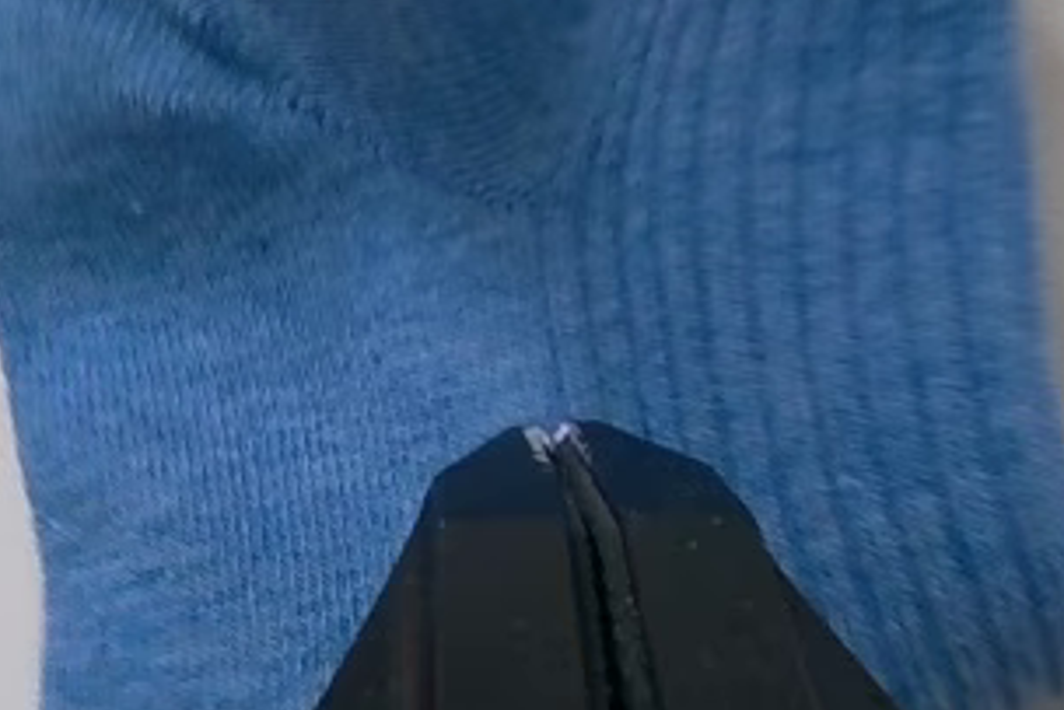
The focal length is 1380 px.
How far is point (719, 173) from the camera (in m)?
0.11
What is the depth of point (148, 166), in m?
0.13
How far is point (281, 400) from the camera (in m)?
0.12
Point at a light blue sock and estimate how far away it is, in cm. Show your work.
Pixel: (463, 124)
Edge pixels: (3, 357), (1028, 183)
Span in the image = √((1028 - 3)² + (357 - 183)²) = 1040 px
Actual span ≈ 9.1 cm
Distance from the camera = focal length × actual span / span in the image = 1380 × 9.1 / 1040 = 12.1 cm
